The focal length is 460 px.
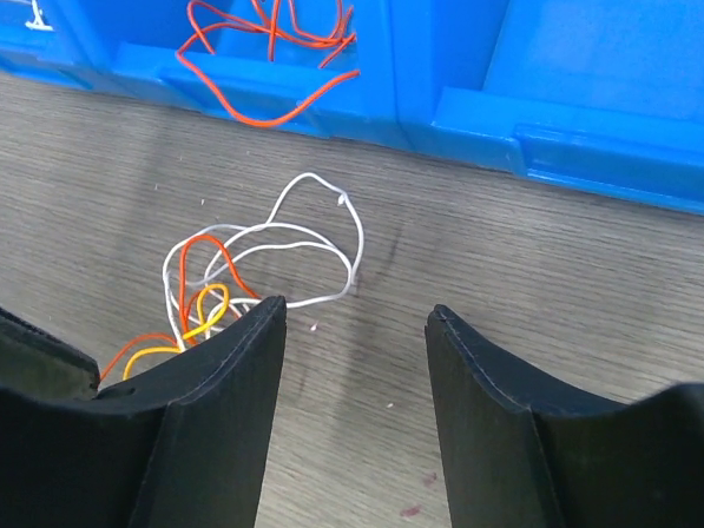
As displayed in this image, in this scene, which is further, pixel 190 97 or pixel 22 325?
pixel 190 97

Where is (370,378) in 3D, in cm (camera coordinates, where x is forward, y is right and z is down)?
(20.2, 0.8, 5.0)

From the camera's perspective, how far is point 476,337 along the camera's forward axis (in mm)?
112

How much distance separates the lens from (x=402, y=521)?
18.8 centimetres

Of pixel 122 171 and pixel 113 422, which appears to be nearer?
pixel 113 422

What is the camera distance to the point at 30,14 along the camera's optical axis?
11.82 inches

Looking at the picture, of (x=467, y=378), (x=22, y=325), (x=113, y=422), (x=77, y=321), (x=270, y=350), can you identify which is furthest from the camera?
(x=77, y=321)

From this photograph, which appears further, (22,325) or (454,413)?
(22,325)

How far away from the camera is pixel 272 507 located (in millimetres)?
209

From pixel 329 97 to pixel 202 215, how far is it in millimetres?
113

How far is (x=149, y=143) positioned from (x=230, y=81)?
10.8cm

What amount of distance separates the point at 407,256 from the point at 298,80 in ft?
0.280

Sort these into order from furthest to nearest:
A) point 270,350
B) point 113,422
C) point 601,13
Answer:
1. point 601,13
2. point 270,350
3. point 113,422

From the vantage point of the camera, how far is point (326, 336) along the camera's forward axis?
0.696 feet

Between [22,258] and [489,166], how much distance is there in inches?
11.18

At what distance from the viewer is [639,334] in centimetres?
16.9

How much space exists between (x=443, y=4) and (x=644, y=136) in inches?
2.73

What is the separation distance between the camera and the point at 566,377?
0.576ft

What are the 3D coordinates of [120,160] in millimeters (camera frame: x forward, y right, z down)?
(273, -136, -61)

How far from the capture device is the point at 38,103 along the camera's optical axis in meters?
0.307

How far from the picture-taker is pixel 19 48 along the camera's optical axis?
0.234 m

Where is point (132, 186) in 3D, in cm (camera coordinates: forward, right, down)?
(26.7, -12.6, -4.5)

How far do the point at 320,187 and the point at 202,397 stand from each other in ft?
0.529
